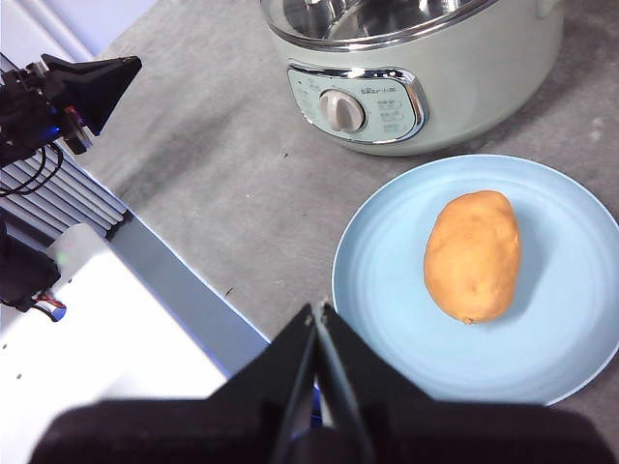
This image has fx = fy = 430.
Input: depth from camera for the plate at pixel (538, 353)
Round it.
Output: 11 in
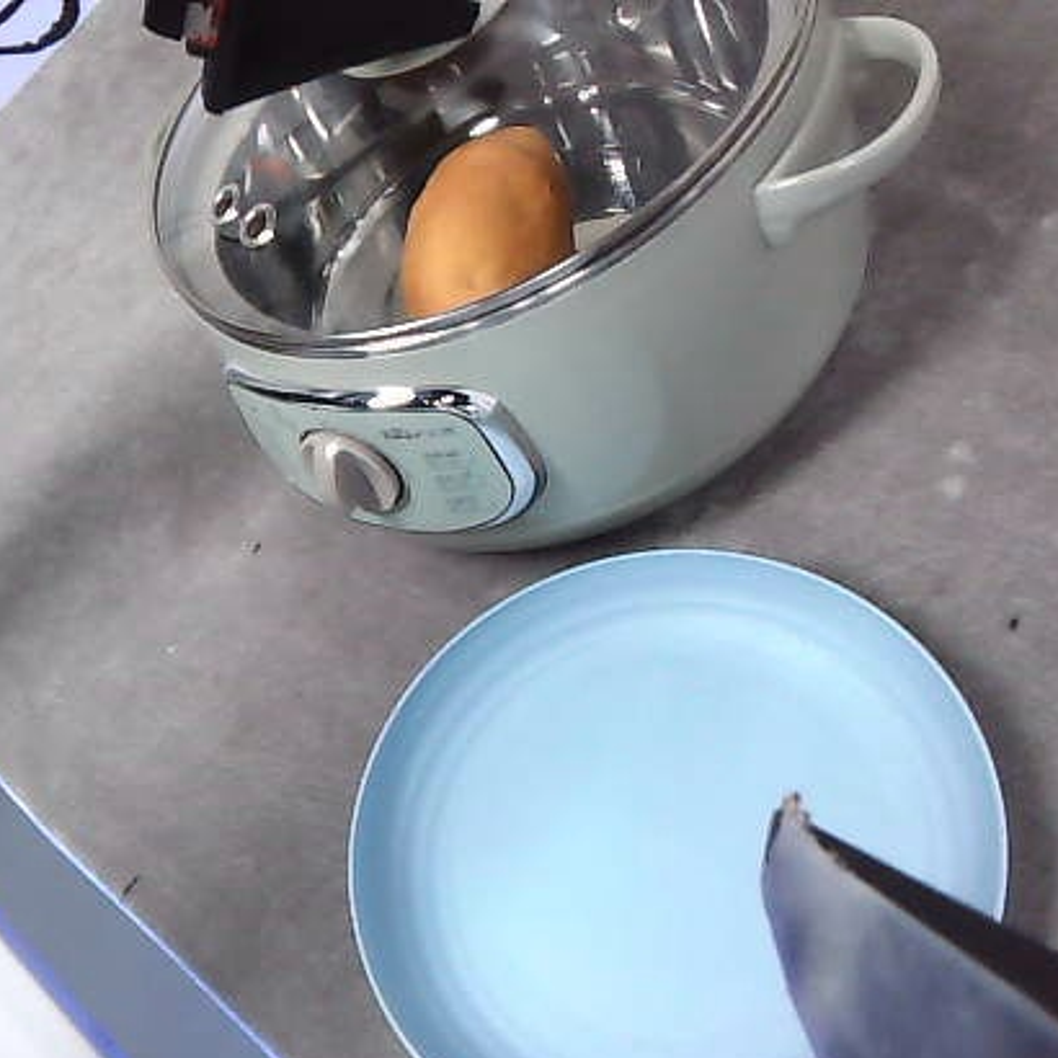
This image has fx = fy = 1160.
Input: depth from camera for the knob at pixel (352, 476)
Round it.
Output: 16 in
